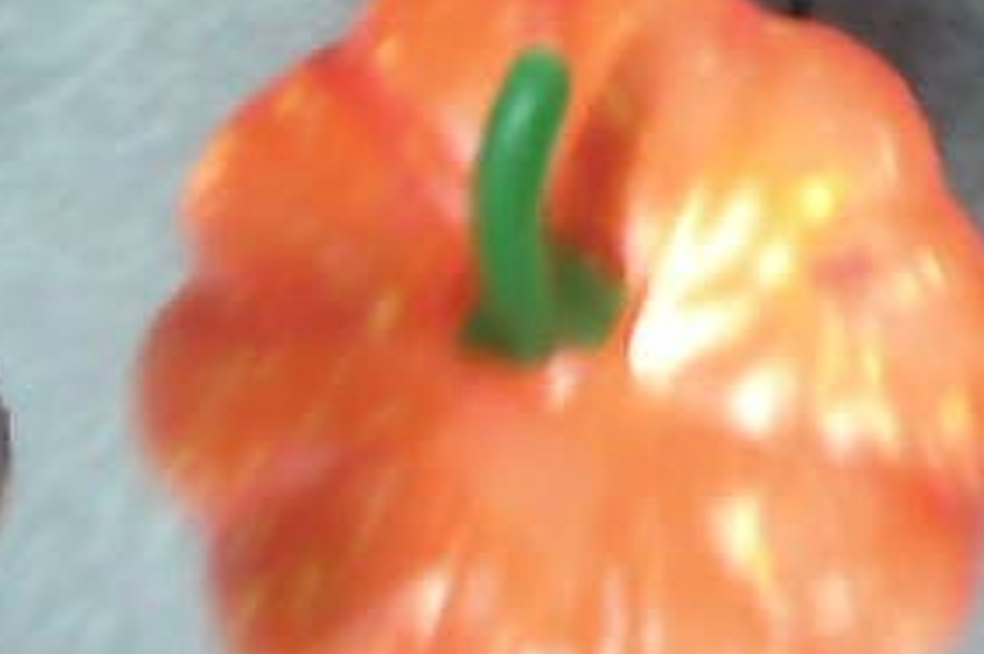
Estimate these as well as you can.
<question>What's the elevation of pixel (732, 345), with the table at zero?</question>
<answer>5.2 cm</answer>
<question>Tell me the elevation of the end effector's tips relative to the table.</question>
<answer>5.2 cm</answer>
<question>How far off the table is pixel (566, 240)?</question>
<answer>5.3 cm</answer>
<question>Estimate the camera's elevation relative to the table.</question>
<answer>18.7 cm</answer>
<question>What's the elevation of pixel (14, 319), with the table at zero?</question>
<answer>0.0 cm</answer>
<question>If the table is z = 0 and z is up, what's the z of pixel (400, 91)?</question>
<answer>4.8 cm</answer>
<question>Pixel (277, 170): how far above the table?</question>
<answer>4.6 cm</answer>
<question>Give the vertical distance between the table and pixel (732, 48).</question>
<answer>4.6 cm</answer>
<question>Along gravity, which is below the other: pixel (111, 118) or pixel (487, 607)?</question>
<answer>pixel (111, 118)</answer>
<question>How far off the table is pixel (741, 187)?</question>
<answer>5.0 cm</answer>
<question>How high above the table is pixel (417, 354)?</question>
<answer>5.3 cm</answer>
